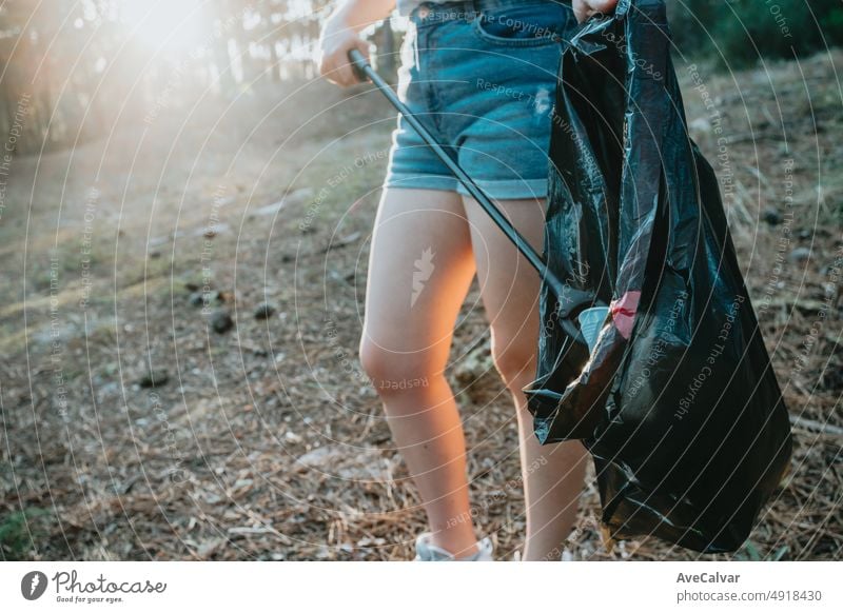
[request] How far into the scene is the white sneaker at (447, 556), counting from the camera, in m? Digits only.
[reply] 1.78
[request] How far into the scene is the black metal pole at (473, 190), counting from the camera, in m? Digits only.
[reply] 1.52
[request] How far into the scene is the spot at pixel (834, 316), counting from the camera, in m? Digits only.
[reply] 2.41
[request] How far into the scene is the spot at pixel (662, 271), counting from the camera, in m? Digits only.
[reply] 1.38
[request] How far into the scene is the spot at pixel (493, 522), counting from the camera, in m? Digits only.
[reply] 2.02
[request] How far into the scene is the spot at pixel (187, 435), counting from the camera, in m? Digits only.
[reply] 2.43
